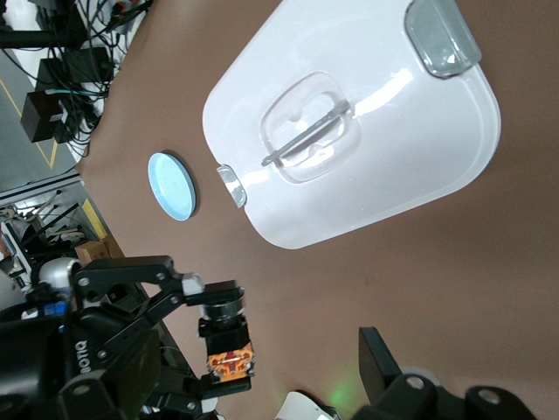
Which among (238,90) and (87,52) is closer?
(238,90)

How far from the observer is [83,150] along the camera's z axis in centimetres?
119.3

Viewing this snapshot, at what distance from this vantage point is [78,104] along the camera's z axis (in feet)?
3.363

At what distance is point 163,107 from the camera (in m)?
0.789

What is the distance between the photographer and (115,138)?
3.315ft

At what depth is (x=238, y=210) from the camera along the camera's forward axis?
75.6cm

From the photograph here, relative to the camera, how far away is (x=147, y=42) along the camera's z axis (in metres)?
0.738

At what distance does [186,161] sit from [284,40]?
0.527 metres

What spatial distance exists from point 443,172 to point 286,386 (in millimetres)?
822

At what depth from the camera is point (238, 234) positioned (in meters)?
0.790

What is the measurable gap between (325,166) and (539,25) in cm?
24.9

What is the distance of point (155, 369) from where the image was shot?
0.469ft

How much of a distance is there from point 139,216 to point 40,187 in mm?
476

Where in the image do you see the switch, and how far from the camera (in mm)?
(225, 340), 238 mm

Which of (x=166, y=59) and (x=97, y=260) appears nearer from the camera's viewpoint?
(x=97, y=260)

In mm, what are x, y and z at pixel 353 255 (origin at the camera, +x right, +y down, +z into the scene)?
(126, 76, 593)

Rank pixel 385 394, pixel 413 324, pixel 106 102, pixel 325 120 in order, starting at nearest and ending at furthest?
pixel 385 394, pixel 325 120, pixel 413 324, pixel 106 102

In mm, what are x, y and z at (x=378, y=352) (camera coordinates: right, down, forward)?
(36, 52, 124)
